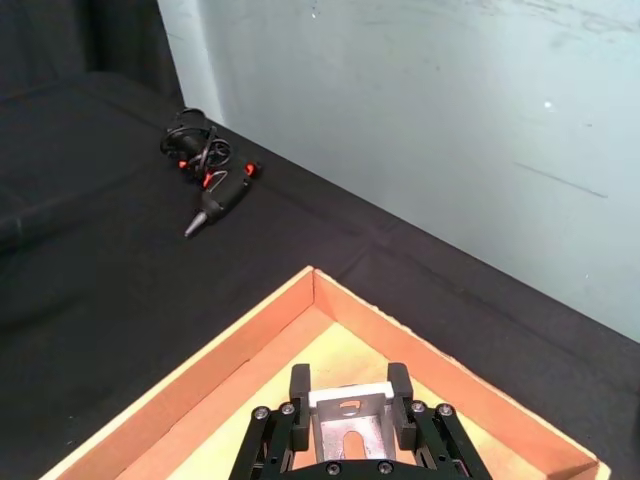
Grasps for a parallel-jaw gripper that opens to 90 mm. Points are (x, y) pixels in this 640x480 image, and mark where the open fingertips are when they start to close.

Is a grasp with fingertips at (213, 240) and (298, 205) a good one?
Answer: No

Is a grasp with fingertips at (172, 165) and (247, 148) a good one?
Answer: Yes

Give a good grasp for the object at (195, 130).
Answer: [[170, 172], [249, 147]]

